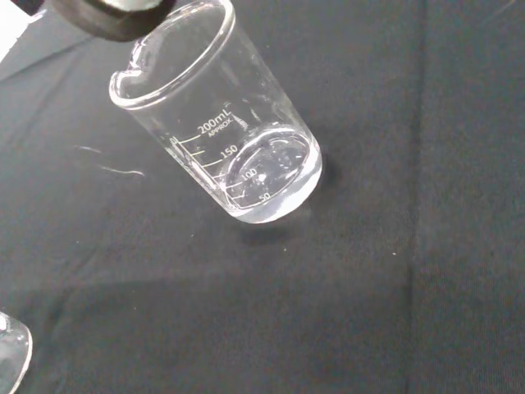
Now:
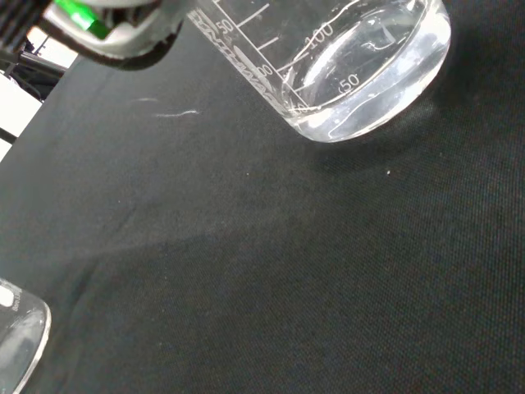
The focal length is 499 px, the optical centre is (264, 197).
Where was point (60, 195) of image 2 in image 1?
[9, 227]
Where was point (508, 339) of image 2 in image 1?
[338, 347]
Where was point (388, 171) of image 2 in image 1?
[285, 249]
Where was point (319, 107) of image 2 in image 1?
[246, 207]
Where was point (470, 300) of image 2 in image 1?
[324, 328]
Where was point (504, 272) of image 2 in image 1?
[339, 314]
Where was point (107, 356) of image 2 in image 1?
[94, 364]
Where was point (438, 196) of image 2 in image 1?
[311, 269]
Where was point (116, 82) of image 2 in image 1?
[48, 120]
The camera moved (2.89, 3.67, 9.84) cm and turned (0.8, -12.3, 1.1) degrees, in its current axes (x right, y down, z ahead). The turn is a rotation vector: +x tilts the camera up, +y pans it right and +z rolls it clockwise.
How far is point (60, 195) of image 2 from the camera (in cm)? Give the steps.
In image 1: (9, 227)
Lens distortion: small
With the camera's turn undone = (9, 227) rotated by (-0.8, 12.3, -1.1) degrees = (133, 235)
Parallax in x = 133 - 60 = 73 px
Pixels from centre = 133 - 264 = -131 px
Depth = (focal length · move right - pixels from centre · move ahead) / parallax = (499 · 2.89 - (-131) · 9.84) / 73 = (1442.11 - (-1289.04)) / 73 = 2731.15 / 73 = 37.4 cm
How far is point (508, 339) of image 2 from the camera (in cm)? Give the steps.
In image 1: (338, 347)
Lens distortion: small
With the camera's turn undone = (338, 347) rotated by (-0.8, 12.3, -1.1) degrees = (457, 361)
Parallax in x = 457 - 508 = -51 px
Pixels from centre = 457 - 264 = 193 px
Depth = (focal length · move right - pixels from centre · move ahead) / parallax = (499 · 2.89 - 193 · 9.84) / (-51) = (1442.11 - 1899.12) / (-51) = -457.01 / (-51) = 9.0 cm
